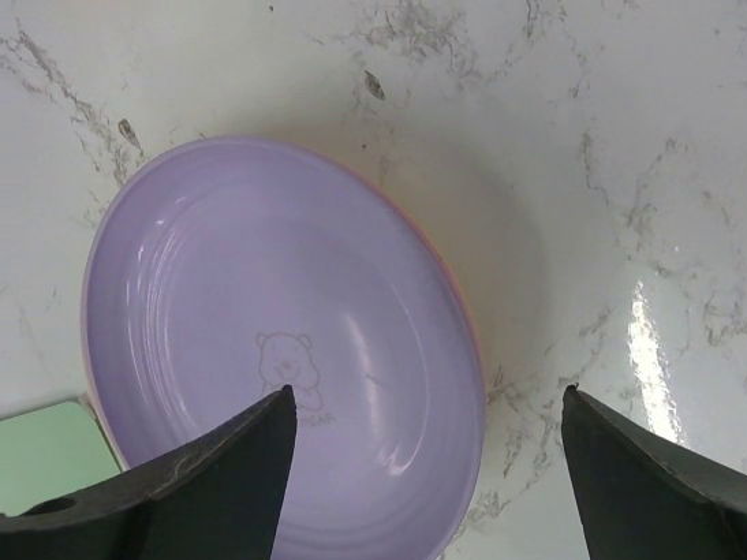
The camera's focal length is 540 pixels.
- forward reach from fingertips to the lilac plate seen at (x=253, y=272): 10.4 centimetres
- L/R offset from the fingertips to the lilac plate: left by 8.3 centimetres
